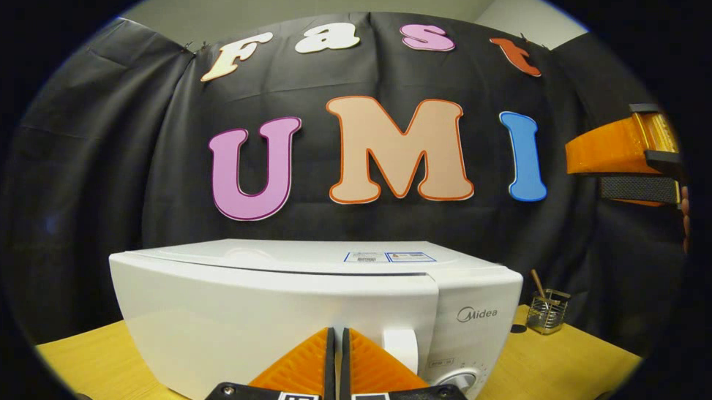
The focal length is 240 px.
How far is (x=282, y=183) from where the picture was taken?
0.542m

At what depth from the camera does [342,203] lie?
1.684 ft

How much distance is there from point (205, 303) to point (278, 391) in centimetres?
10.8

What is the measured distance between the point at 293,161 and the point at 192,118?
1.587 feet

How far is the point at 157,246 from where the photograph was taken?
0.540m

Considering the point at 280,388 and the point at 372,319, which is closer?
the point at 280,388

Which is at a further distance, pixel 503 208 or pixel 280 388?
pixel 503 208

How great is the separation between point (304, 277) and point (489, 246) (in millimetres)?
516

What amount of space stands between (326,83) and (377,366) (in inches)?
26.24

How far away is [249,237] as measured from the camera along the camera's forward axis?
0.548 meters

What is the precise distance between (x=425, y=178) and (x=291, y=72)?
0.522 meters

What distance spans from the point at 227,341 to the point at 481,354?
19.2cm

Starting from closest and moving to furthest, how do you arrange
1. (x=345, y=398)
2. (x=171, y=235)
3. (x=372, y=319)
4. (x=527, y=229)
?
(x=345, y=398) → (x=372, y=319) → (x=527, y=229) → (x=171, y=235)

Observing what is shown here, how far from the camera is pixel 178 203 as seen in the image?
0.580 meters

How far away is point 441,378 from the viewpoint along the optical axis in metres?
0.118

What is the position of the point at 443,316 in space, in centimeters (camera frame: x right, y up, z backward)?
(5.8, -8.2, -12.5)

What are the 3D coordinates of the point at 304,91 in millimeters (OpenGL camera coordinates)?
(-132, 341, -568)

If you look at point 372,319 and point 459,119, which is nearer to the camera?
point 372,319

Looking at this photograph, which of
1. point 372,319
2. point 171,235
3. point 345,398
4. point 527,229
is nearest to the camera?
point 345,398

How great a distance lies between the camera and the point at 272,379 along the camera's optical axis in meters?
0.066

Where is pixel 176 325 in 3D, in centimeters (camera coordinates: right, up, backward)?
(-14.8, -11.2, -12.3)

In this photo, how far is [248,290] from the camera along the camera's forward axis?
0.126m

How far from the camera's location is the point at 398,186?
0.508 metres
